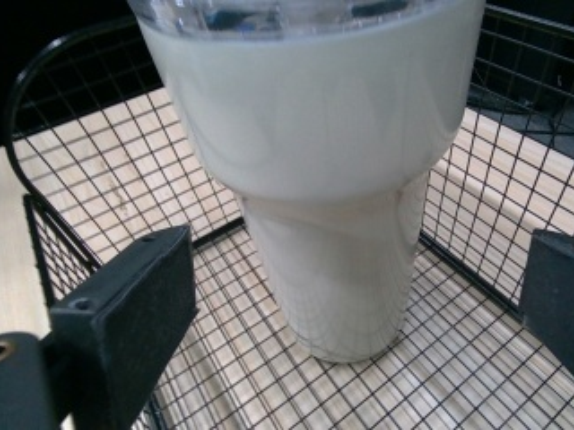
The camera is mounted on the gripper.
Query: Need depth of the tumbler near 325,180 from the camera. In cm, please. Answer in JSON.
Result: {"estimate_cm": 10.4}
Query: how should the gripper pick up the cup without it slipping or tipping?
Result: grip it firmly around its sides, keep it upright and lift it straight up slowly.
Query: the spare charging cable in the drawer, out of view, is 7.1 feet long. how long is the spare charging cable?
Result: 7.1 feet
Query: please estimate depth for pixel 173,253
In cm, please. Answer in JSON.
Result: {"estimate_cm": 8.4}
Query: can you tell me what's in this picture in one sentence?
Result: a white tumbler with a clear lid stands in a black wire mesh basket on a light wood-look surface, with dark gripper fingers on either side.
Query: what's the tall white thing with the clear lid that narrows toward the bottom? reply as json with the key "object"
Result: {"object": "tumbler"}
